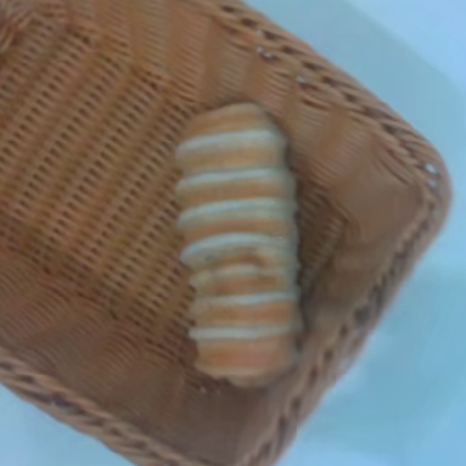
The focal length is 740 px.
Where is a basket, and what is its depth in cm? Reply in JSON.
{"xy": [77, 83], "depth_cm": 43.1}
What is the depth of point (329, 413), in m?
0.436
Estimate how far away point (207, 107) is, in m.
0.427
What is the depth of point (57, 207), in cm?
42.8
